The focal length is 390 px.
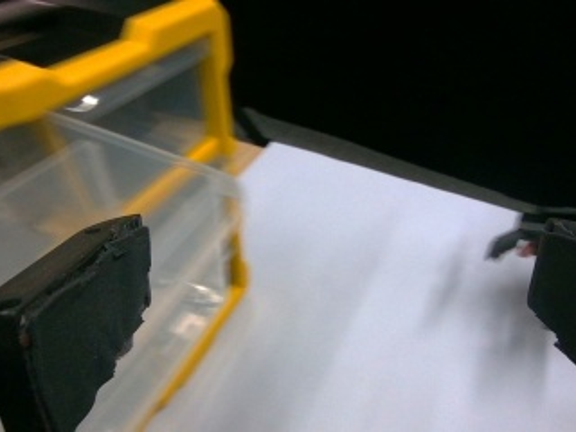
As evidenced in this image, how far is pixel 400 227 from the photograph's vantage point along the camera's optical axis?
0.546 metres

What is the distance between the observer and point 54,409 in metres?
0.062

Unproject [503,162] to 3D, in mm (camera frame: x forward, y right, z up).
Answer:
(1407, 795, 196)

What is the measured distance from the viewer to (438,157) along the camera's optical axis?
1523mm

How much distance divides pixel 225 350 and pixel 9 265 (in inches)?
10.97

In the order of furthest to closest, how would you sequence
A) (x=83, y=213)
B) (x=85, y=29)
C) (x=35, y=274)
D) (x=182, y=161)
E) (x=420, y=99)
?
(x=420, y=99)
(x=85, y=29)
(x=83, y=213)
(x=182, y=161)
(x=35, y=274)

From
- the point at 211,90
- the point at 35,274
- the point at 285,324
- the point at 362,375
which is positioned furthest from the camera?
the point at 285,324

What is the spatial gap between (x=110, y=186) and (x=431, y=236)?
0.447 m

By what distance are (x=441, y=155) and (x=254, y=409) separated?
1378mm

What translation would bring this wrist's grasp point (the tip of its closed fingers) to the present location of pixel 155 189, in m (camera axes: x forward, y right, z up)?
(0.066, -0.074, 0.019)

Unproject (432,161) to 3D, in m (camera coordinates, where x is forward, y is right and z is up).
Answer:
(1.546, 0.583, 0.220)

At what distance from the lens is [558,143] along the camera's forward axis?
4.178ft

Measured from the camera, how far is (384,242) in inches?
20.73

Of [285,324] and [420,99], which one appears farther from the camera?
[420,99]

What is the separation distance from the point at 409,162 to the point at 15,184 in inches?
62.44

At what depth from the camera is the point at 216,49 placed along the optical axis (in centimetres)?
26.4

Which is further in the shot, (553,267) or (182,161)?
(182,161)

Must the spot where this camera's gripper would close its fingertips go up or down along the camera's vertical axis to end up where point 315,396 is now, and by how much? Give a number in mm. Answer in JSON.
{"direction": "down", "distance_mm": 167}

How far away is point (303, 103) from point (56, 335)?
5.552ft

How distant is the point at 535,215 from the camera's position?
393 millimetres

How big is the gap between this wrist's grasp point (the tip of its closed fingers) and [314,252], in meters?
0.400

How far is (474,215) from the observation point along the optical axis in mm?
565

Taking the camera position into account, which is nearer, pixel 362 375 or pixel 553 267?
pixel 553 267

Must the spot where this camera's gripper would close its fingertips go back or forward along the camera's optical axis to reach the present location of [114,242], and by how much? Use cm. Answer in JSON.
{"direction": "back", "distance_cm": 3.4}

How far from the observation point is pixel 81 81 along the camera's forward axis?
0.184 meters

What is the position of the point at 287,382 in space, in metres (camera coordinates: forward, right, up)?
(0.385, 0.000, -0.165)

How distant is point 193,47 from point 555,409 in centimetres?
45.0
